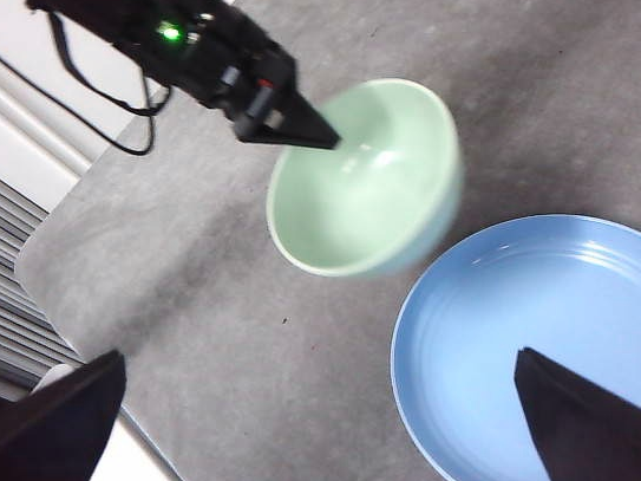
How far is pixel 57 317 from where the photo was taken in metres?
0.640

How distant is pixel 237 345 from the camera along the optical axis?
48.7 cm

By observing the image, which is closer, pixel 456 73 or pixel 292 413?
pixel 292 413

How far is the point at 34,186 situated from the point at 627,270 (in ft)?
4.749

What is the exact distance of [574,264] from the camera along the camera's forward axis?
0.377 meters

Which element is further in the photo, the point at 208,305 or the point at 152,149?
the point at 152,149

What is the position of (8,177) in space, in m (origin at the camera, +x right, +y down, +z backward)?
(-0.801, -0.161, -1.374)

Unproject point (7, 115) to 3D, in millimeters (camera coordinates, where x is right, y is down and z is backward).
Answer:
(-764, -306, -1304)

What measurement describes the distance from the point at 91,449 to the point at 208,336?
1.342ft

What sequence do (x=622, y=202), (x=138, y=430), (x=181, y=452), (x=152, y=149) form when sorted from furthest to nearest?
(x=152, y=149) → (x=138, y=430) → (x=181, y=452) → (x=622, y=202)

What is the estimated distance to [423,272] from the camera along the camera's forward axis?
1.426 feet

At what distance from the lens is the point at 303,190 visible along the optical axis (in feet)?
1.342

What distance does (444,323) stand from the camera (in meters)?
0.392

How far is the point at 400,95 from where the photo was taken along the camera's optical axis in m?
0.371

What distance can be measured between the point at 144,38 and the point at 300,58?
40.8cm

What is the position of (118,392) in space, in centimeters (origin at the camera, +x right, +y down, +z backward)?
(-4.6, 3.5, -12.1)

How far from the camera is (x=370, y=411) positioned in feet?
1.294

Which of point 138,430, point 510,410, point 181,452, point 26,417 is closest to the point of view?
point 26,417

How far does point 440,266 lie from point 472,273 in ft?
0.085

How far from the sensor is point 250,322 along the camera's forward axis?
19.52 inches

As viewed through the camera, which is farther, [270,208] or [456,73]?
[456,73]

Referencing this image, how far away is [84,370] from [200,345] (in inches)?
16.23

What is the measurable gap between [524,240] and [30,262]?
64.9cm
